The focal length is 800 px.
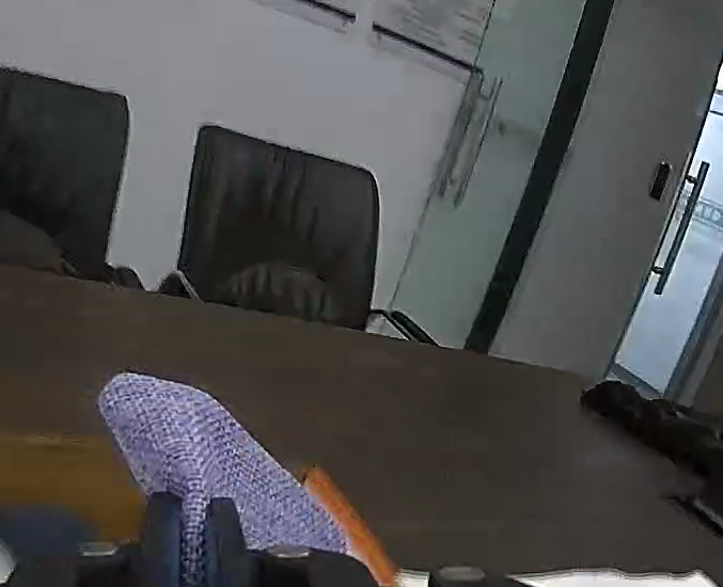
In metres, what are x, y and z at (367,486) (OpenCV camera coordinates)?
(0.009, 0.176, 0.722)

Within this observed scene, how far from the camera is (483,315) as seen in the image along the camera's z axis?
3.89 metres

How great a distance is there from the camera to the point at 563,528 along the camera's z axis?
0.79 metres

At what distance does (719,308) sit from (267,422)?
4.08 m

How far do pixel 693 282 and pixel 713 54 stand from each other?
1.26m

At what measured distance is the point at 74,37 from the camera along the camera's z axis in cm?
262.9

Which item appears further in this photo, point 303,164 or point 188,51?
point 188,51

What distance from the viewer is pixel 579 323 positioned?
4.19 m

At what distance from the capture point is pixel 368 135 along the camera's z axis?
328.3 centimetres

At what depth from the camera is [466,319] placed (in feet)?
12.60

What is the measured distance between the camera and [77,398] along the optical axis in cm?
66.4

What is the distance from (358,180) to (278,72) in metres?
1.32

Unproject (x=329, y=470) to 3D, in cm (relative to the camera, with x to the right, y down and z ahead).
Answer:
(-2.7, 16.1, 72.2)

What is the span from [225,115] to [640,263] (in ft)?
8.12

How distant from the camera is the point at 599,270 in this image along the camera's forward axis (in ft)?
13.54

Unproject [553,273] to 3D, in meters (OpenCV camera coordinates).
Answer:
(0.980, -0.102, 3.979)

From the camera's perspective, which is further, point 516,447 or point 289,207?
point 289,207

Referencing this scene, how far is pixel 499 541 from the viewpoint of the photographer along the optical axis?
2.331ft

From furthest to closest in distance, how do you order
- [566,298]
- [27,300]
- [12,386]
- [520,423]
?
[566,298] → [520,423] → [27,300] → [12,386]

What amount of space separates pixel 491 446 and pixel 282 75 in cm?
236.9

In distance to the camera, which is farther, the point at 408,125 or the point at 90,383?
the point at 408,125

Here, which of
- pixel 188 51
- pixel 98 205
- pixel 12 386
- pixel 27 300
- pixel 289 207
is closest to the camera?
pixel 12 386

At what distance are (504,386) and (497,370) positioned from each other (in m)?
0.08
